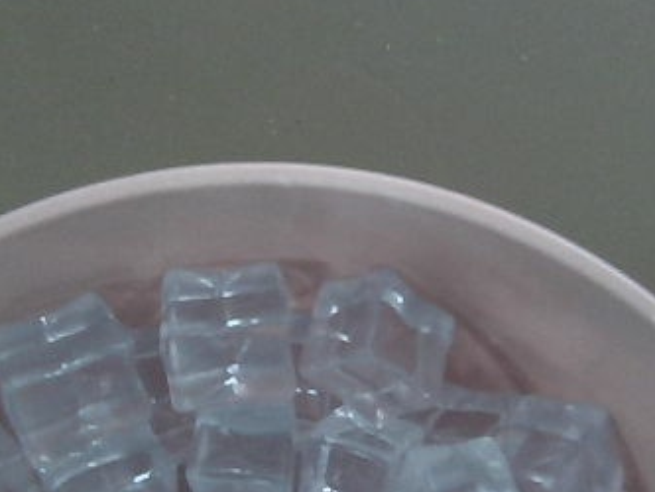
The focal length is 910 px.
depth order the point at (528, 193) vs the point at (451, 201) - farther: The point at (528, 193)
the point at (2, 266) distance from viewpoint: 6.1 inches
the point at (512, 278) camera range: 6.2 inches
